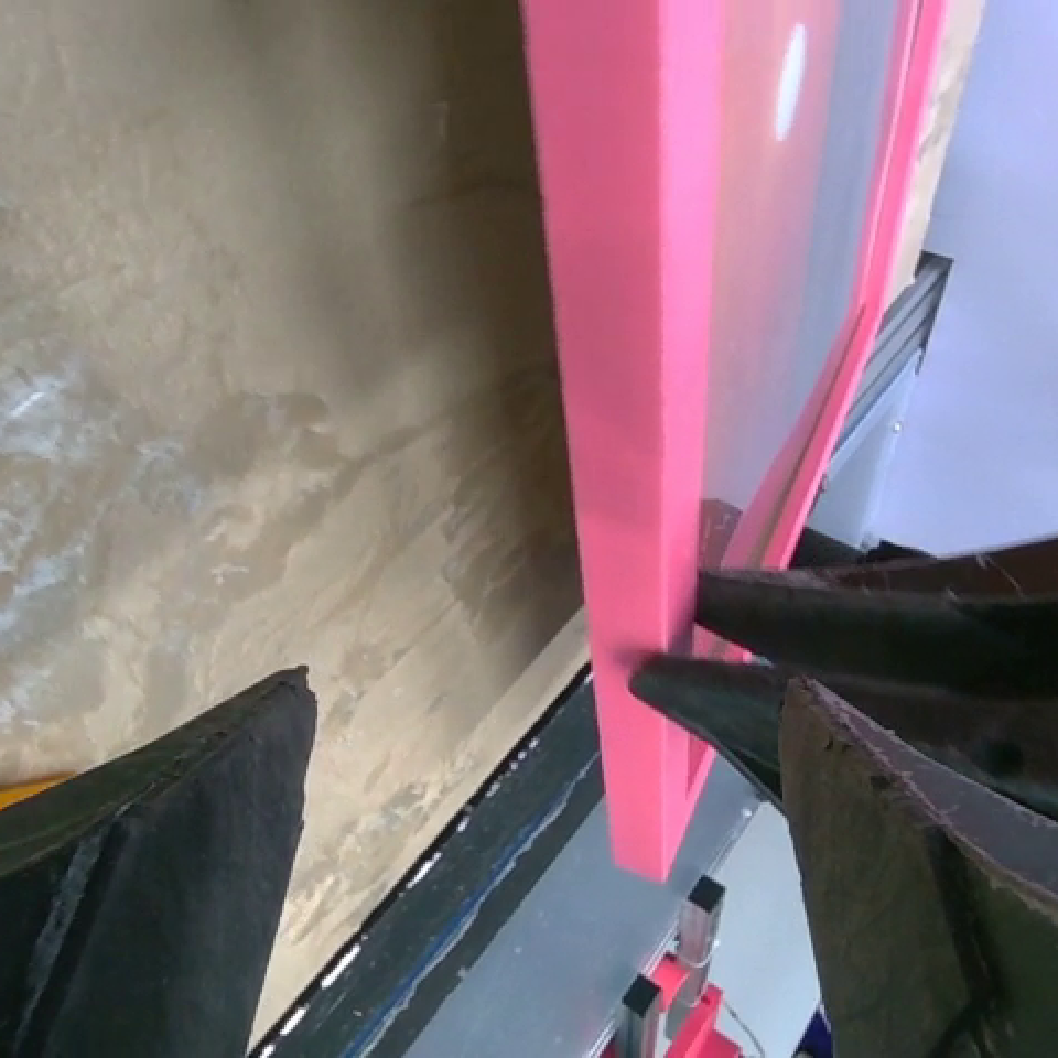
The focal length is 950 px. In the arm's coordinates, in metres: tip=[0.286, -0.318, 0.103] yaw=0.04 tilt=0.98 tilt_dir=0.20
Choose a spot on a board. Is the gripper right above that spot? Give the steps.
Board: pixel (106, 430)
Spot straight below the gripper: (179, 490)
Gap right in the picture: about -0.009 m
Gap up in the picture: about 0.019 m
Picture right, in the arm's axes = (cos(yaw), sin(yaw)) = (cos(0.04), sin(0.04)) = (0.999, 0.040)
Picture up, in the arm's axes = (-sin(yaw), cos(yaw)) = (-0.040, 0.999)
Move = gap right * picture right + gap up * picture up = -0.009 * (0.999, 0.040) + 0.019 * (-0.040, 0.999) = (-0.010, 0.019) m
New position = tip + move = (0.286, -0.318) + (-0.010, 0.019) = (0.276, -0.299) m
Distance to move = sqrt((-0.010)^2 + 0.019^2) = 0.021 m
Lined up (within 0.02 m)? 0.021 >= 0.02, so no
